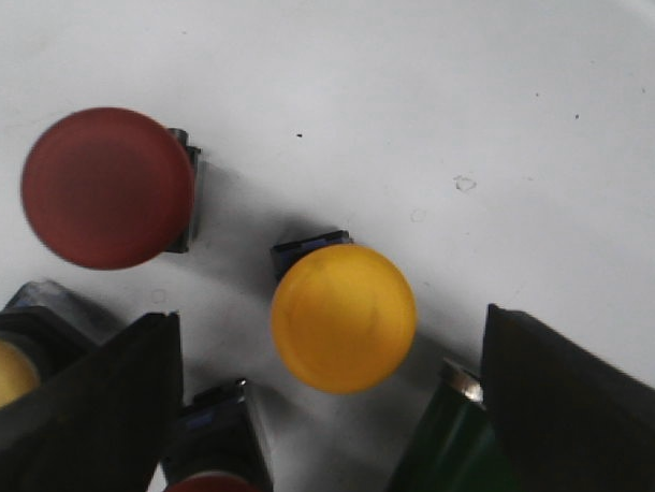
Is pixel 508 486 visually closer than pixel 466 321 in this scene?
Yes

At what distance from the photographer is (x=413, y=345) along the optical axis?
0.702 feet

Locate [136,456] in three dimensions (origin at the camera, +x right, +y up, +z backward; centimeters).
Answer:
(-3.3, -3.6, -9.3)

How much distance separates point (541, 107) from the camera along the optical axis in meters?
0.218

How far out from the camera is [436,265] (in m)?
0.215

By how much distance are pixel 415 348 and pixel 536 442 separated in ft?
0.397

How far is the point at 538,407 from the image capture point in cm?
9.3

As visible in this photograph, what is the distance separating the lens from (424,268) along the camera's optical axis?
0.703 feet

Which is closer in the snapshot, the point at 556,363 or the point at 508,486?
the point at 556,363

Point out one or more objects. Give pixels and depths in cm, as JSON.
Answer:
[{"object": "yellow button", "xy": [345, 317], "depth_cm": 13.7}, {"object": "counter", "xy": [471, 100], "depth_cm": 21.3}]

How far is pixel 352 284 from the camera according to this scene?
137 mm

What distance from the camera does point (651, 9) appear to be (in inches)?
8.75

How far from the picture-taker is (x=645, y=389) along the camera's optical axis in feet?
0.256

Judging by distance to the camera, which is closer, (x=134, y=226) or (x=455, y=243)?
(x=134, y=226)

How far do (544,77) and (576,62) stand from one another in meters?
0.015

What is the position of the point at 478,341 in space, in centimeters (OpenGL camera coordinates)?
(6.2, -3.9, -21.8)

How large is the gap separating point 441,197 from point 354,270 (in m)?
0.090

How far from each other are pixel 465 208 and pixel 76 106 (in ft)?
0.504
